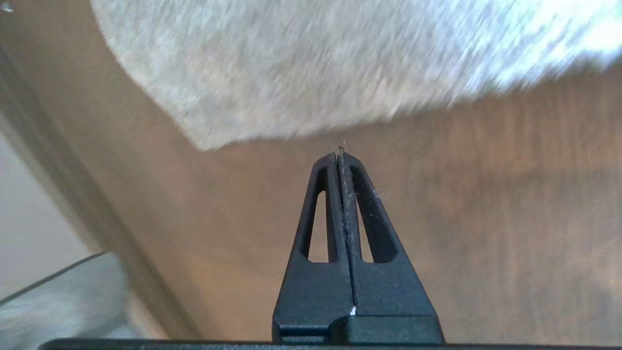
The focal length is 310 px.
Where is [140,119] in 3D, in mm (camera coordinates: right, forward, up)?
(-212, 384, 72)

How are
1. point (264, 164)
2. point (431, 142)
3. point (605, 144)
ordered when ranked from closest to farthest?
point (605, 144)
point (431, 142)
point (264, 164)

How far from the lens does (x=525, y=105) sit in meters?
0.15

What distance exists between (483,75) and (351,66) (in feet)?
0.23

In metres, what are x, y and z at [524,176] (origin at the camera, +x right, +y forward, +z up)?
(0.116, 0.170, 0.001)

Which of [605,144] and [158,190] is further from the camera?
[158,190]

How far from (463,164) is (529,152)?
3.3 cm

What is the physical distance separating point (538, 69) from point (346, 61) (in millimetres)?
96

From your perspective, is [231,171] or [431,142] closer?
[431,142]

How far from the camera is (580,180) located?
15.6cm

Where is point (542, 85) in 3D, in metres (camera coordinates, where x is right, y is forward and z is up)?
(0.107, 0.145, 0.043)

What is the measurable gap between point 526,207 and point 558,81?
0.236 ft

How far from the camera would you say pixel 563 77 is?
0.14 m

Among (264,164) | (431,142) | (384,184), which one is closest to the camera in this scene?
(431,142)

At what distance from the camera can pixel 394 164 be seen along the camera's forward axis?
21.3 centimetres

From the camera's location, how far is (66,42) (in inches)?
15.33

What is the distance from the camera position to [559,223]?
0.17 m

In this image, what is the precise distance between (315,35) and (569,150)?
14.8 centimetres

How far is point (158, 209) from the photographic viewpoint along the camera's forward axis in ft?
1.60

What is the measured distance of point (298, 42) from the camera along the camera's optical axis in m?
0.20

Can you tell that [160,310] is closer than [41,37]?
No

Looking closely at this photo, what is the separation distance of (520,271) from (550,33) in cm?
14.3

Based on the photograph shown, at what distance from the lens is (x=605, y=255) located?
167 millimetres
